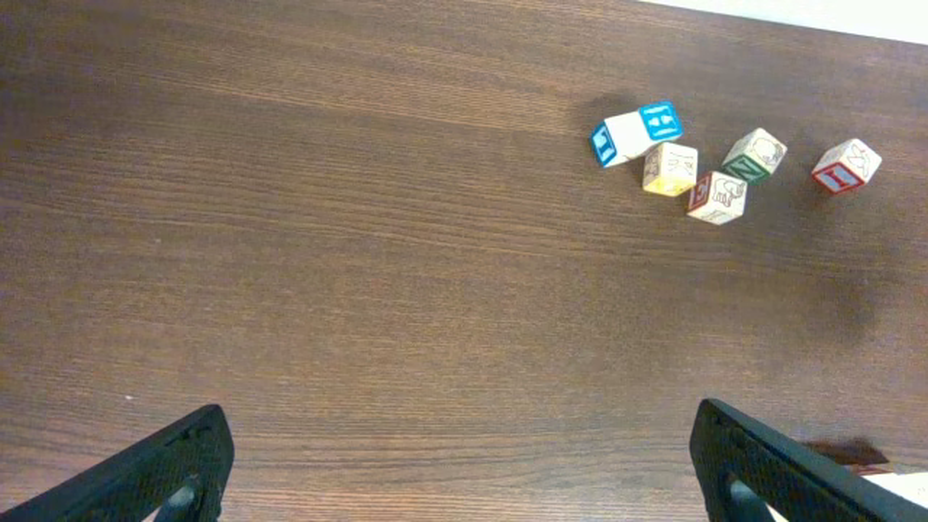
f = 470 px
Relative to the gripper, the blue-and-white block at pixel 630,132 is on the right.
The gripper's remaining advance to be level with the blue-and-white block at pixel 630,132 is 12 inches.
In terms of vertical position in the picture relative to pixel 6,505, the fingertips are further up.
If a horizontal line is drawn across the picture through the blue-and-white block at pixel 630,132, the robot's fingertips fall below it.
